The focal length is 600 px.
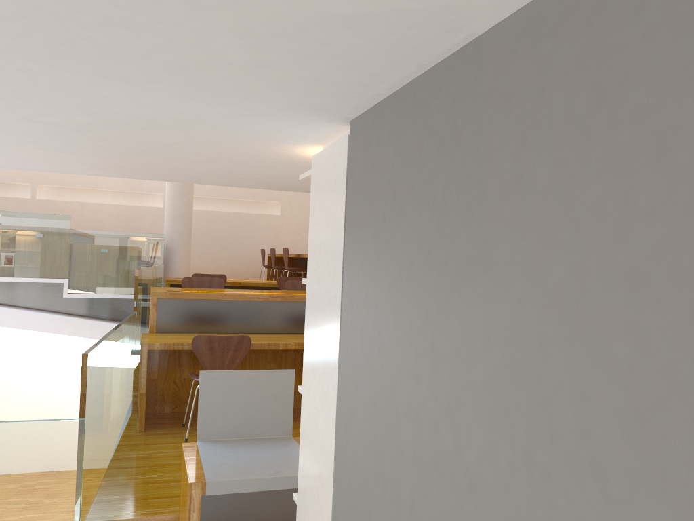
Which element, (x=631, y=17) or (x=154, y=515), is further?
(x=154, y=515)

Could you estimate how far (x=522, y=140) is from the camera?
762 millimetres

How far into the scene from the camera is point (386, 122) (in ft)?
4.00

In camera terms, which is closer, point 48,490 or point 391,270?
point 391,270

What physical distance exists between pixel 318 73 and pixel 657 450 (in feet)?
2.69

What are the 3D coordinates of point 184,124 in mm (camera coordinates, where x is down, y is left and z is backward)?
(-353, 424, -1563)

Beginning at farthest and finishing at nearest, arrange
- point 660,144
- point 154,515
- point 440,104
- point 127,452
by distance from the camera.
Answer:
point 127,452 > point 154,515 > point 440,104 > point 660,144

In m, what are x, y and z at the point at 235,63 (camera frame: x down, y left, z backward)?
(-0.34, 0.20, -1.05)

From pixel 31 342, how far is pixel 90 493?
29.2 feet

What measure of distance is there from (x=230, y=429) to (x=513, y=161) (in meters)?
2.41

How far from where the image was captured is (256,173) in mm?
2409

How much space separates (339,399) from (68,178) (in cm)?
1055

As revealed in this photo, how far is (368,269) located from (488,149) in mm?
499

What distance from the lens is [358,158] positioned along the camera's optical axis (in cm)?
138

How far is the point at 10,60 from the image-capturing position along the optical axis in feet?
3.59

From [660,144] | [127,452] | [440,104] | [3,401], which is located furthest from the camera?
[3,401]

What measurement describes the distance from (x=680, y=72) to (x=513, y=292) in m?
0.32

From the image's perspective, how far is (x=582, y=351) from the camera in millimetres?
642

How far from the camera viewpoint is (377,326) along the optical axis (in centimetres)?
122

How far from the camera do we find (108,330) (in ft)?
24.1

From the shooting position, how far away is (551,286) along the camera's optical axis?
0.70 metres

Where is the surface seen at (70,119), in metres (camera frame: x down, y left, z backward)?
(-0.37, 0.72, -1.57)

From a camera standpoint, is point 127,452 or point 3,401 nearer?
point 127,452
